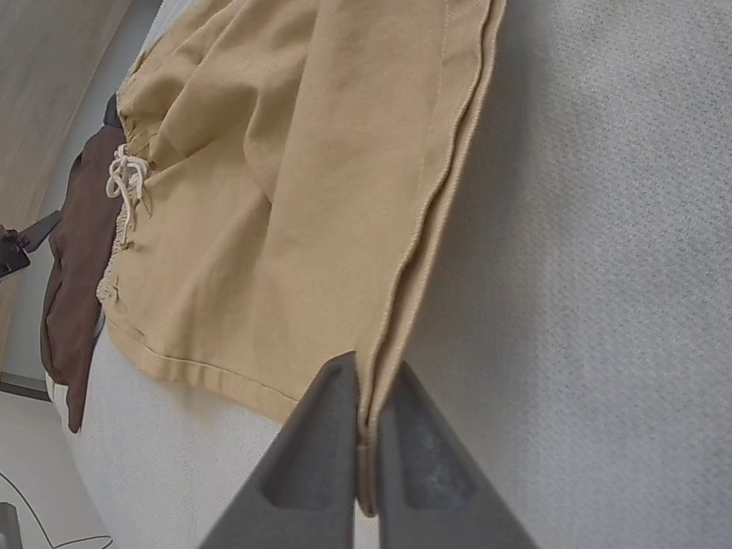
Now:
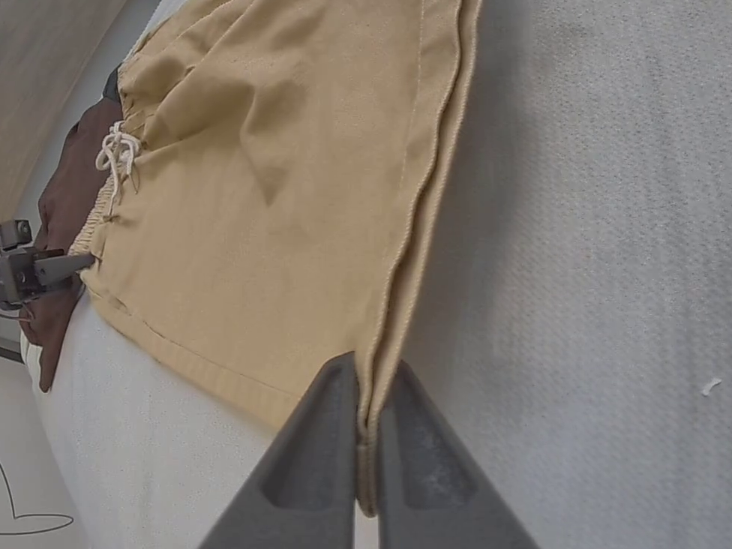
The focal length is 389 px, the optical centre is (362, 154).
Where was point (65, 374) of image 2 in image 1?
[93, 410]
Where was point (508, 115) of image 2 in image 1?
[561, 97]
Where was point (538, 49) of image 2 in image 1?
[583, 19]
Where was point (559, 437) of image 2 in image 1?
[667, 458]
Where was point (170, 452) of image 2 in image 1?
[212, 498]
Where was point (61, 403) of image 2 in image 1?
[91, 440]
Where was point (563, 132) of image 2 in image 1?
[629, 110]
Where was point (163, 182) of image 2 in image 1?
[174, 203]
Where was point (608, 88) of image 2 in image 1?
[672, 56]
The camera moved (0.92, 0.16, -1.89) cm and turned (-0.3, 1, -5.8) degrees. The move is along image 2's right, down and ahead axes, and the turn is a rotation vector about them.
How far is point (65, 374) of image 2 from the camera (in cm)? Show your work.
In image 1: (93, 410)
Lens distortion: too large to triangulate
Depth by eye ≈ 34.5 cm
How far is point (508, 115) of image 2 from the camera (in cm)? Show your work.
In image 1: (561, 97)
Lens distortion: too large to triangulate
Depth by eye ≈ 12.9 cm
